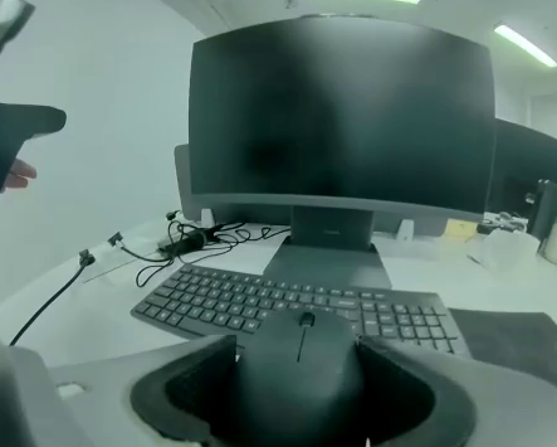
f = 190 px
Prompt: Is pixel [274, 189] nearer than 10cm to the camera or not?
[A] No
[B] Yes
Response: [A]

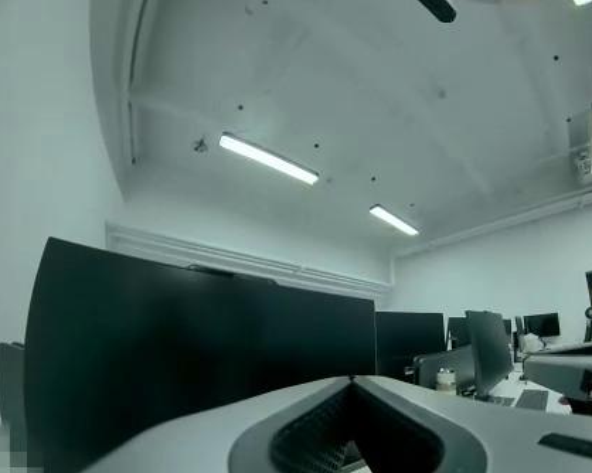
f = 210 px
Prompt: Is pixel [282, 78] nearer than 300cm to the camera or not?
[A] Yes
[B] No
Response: [A]

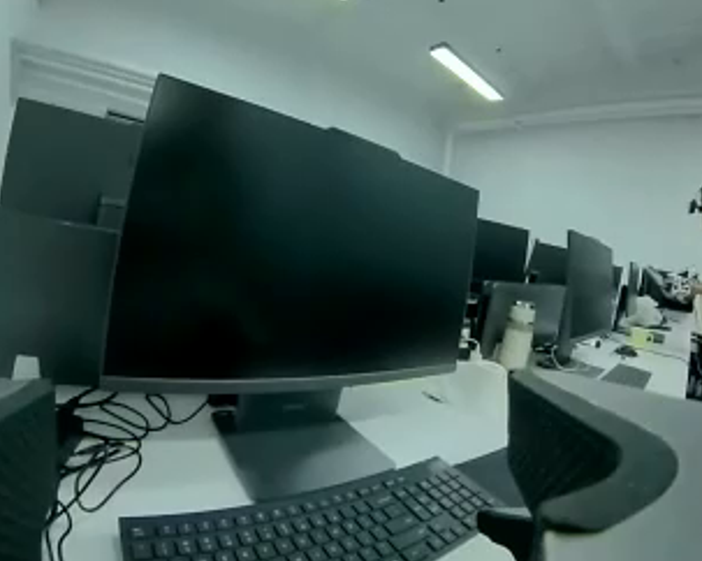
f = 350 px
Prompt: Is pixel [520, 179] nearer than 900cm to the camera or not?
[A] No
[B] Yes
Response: [B]

